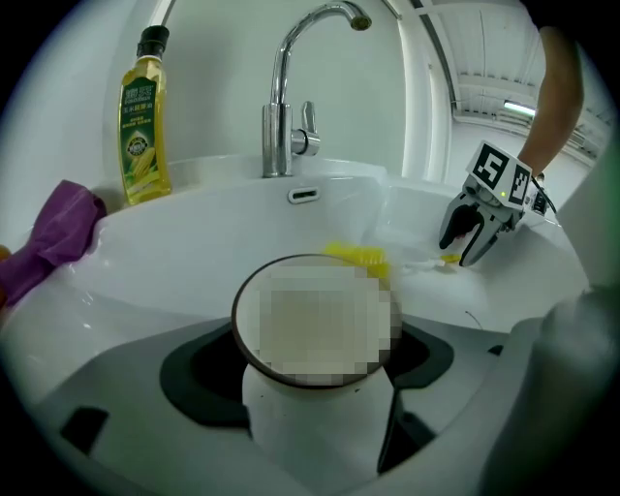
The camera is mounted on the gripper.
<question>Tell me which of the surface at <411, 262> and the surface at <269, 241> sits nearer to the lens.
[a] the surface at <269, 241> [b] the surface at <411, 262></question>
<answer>[a] the surface at <269, 241></answer>
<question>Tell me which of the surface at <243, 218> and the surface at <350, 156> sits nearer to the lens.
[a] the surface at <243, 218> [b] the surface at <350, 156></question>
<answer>[a] the surface at <243, 218></answer>
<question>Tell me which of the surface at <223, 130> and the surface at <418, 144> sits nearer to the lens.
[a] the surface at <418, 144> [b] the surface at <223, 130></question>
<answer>[b] the surface at <223, 130></answer>
